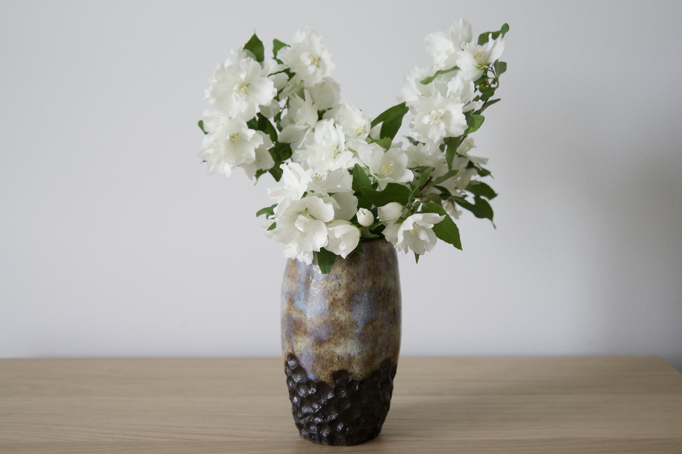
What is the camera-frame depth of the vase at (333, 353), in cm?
86.5
